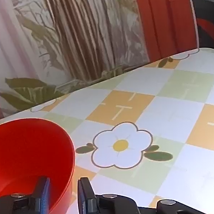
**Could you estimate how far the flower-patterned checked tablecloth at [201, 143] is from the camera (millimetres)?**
225 millimetres.

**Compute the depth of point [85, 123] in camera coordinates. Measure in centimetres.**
28.6 centimetres.

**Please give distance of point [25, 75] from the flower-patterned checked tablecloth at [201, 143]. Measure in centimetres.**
32.8 centimetres.

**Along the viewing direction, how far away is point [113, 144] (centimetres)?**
24.9 centimetres.

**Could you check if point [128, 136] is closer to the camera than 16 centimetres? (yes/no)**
No.

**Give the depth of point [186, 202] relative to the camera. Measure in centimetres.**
18.5 centimetres.

